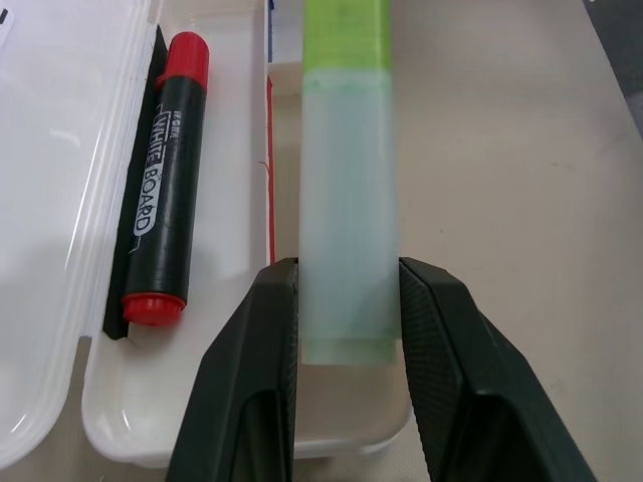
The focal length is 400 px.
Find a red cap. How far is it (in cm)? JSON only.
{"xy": [187, 60], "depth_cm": 15.0}
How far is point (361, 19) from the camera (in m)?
0.11
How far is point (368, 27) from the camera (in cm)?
10.7
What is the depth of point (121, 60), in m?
0.15
